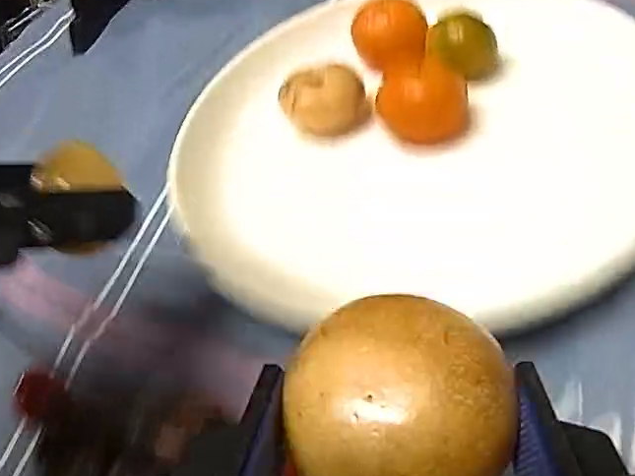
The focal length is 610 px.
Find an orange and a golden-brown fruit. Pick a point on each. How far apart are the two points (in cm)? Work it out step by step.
Orange: pixel (391, 26), depth ≈ 32.8 cm
Golden-brown fruit: pixel (325, 100), depth ≈ 30.0 cm
Gap across the image ≈ 5.9 cm
Depth gap = 32.8 - 30.0 = 2.8 cm
Distance = √(gap across the image² + depth gap²) = √(5.9² + 2.8²) = 6.5 cm
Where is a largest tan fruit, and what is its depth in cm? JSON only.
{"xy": [402, 416], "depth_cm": 10.0}
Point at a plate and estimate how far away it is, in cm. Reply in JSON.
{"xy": [571, 172], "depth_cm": 27.1}
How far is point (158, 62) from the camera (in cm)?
41.6
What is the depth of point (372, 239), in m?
0.268
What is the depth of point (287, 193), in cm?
29.6
